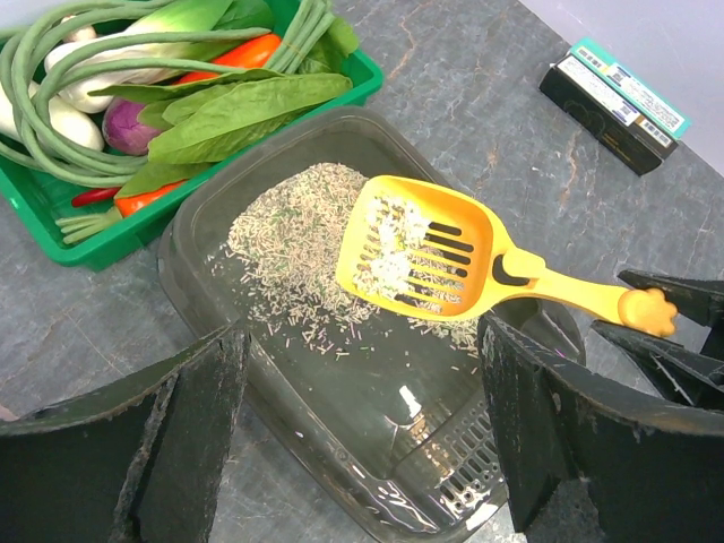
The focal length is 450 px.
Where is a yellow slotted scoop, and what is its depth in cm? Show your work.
Pixel: (468, 266)
Edges: (348, 225), (672, 333)
Size in the image = sqrt((672 - 348)^2 + (333 - 225)^2) = 342 px
True size: about 23.9 cm
Depth = focal length * true size / size in the image = 450 * 23.9 / 342 = 31.4 cm
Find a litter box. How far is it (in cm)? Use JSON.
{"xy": [386, 424], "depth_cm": 40.4}
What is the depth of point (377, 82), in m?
0.48
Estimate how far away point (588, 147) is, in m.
0.59
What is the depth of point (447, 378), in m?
0.43
